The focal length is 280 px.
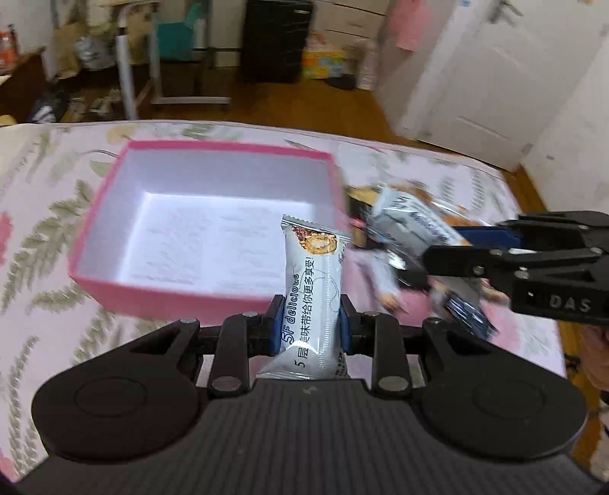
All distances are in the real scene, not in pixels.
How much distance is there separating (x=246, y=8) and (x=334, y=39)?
646 mm

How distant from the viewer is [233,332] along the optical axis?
90 millimetres

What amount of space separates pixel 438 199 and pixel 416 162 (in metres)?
0.130

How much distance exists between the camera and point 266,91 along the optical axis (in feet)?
4.616

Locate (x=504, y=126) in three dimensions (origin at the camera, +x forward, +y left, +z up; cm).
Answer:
(130.8, -117.4, 64.8)

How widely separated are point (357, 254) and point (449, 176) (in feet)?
1.095

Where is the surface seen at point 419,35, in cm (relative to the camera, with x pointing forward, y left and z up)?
(107.5, -55.2, 99.3)

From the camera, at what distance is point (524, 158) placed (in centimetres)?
148.6

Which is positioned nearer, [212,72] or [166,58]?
[166,58]

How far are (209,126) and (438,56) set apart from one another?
1.121m

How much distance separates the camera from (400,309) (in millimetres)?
354

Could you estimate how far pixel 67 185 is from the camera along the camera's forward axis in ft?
1.224

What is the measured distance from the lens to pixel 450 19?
2.791ft

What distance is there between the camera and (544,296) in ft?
0.298

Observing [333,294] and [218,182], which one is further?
[218,182]

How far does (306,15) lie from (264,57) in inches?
13.03

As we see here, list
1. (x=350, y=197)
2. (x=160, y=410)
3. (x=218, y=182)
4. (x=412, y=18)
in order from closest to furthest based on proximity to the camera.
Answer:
(x=160, y=410) → (x=218, y=182) → (x=350, y=197) → (x=412, y=18)

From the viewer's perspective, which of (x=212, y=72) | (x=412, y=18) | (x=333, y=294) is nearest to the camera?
(x=333, y=294)

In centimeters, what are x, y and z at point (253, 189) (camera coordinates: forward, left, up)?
(41.7, 8.2, 6.8)

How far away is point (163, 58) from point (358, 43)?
1.168 m

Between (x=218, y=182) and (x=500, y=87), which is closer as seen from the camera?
(x=218, y=182)

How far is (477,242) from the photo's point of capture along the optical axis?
17.2 cm

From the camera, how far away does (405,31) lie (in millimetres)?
1089
